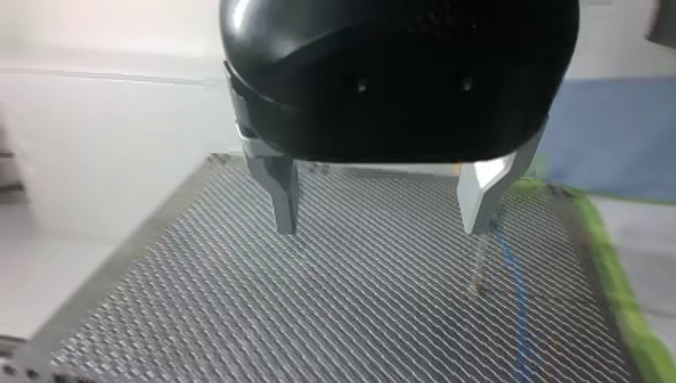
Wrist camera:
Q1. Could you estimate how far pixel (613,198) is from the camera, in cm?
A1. That's 103.8 cm.

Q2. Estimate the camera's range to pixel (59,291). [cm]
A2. Its depth is about 175.5 cm.

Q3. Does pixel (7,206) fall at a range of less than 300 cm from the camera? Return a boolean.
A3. true

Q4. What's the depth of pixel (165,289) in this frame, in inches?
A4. I'd estimate 28.7 in.

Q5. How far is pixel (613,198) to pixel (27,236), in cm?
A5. Around 214.6 cm.

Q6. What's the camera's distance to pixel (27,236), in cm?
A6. Somewhere near 203.3 cm.

